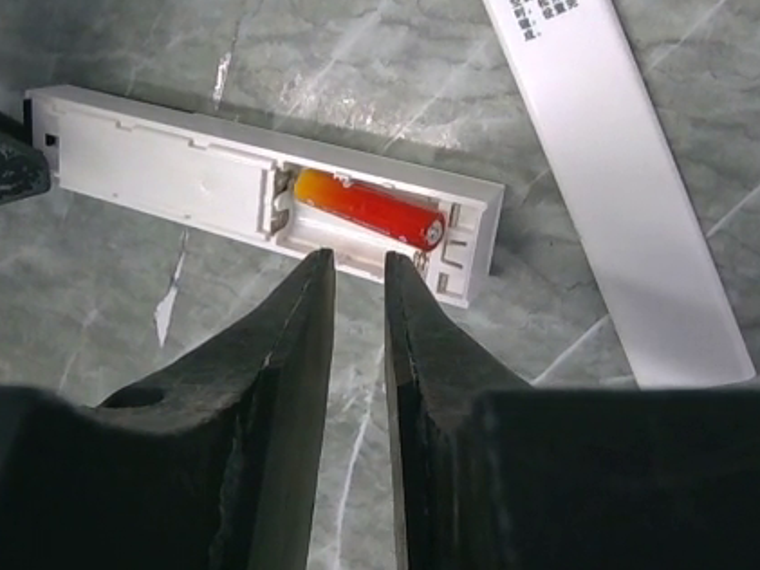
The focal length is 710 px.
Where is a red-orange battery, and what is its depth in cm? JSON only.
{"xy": [367, 206], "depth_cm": 18.3}
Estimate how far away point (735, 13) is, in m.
0.16
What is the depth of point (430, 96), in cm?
19.6
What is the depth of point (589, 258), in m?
0.19
